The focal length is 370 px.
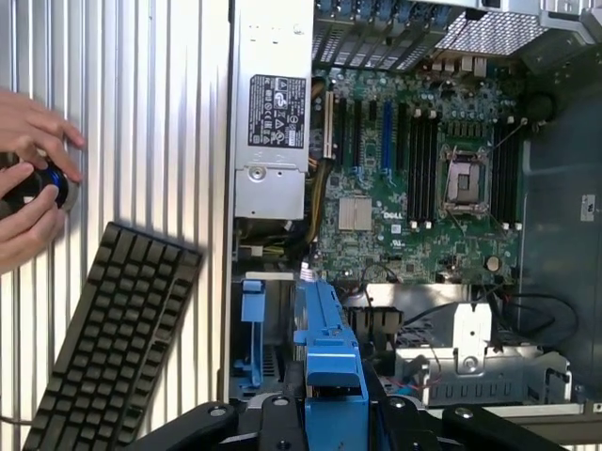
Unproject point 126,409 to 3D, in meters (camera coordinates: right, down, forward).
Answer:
(-0.216, 0.223, 0.456)

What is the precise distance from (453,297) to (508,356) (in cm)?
10.8

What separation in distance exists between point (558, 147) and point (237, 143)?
1.357 feet

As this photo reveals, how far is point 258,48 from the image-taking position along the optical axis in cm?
32.8

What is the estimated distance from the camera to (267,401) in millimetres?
99

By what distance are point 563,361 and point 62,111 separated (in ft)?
2.162

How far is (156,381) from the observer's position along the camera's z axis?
0.465m

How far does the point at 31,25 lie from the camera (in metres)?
0.460

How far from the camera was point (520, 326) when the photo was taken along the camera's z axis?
525mm

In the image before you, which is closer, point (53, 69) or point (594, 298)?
point (594, 298)

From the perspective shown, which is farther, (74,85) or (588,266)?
(74,85)

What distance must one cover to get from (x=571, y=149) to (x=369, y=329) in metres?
0.332

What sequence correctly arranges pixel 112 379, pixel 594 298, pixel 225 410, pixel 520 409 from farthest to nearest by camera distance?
pixel 112 379 → pixel 594 298 → pixel 520 409 → pixel 225 410

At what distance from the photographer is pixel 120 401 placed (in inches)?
17.75

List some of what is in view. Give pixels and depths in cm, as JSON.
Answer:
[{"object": "disk", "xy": [328, 349], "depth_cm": 11.9}, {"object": "keyboard", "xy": [114, 339], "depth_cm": 45.5}]

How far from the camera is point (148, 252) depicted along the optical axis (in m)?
0.456

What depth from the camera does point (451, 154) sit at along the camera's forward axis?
509mm

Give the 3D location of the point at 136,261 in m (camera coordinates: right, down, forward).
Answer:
(-0.201, 0.039, 0.454)
